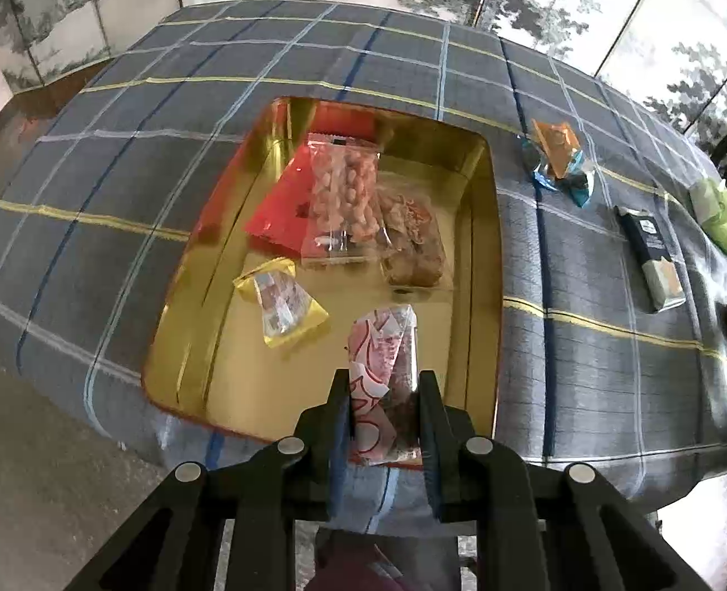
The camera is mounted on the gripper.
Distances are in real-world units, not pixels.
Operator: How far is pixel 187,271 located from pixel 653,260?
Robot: 39.7 centimeters.
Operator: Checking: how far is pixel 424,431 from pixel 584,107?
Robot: 55.4 centimeters.
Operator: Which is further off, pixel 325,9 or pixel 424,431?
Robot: Pixel 325,9.
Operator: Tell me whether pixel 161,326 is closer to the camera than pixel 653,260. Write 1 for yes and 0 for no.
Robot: 1
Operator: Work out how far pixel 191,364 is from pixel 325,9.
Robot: 59.5 centimeters.
